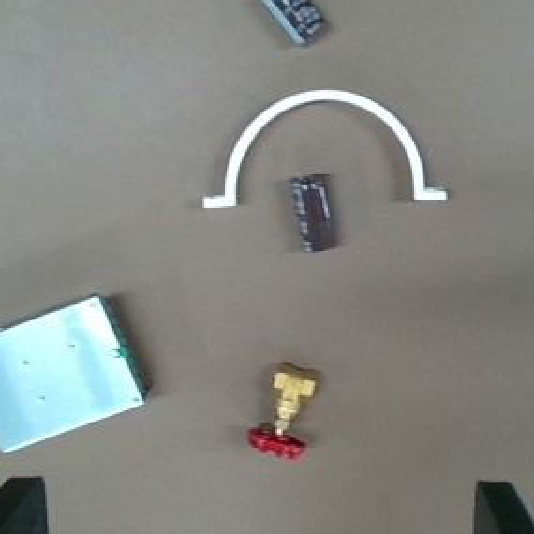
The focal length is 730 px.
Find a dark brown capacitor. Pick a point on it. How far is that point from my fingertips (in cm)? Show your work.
Where the fingertips would meet: pixel (260, 520), depth ~ 16.4 cm
Dark brown capacitor: pixel (310, 210), depth ~ 59.6 cm
Forward = object depth - fingertip depth = 59.6 - 16.4 = 43.2 cm
Right of the fingertips ~ 1.4 cm
Down from the fingertips ~ -9.1 cm
Distance = sqrt(forward**2 + right**2 + down**2) = sqrt(43.2**2 + 1.4**2 + (-9.1)**2) = 44.2 cm
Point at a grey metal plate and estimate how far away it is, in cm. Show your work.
Pixel: (53, 371)
Edge pixels: (31, 319), (71, 430)
Span in pixels = sqrt((71 - 31)**2 + (430 - 319)**2) = 118 px
True span ~ 9.9 cm
Distance from the camera = focal length * true span / span in pixels = 730 * 9.9 / 118 = 61.2 cm
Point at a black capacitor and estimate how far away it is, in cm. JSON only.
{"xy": [296, 8], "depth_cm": 56.5}
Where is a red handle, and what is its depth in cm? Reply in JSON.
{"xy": [278, 445], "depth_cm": 61.5}
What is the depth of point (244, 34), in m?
0.592
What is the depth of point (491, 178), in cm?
61.6
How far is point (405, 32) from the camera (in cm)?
59.4
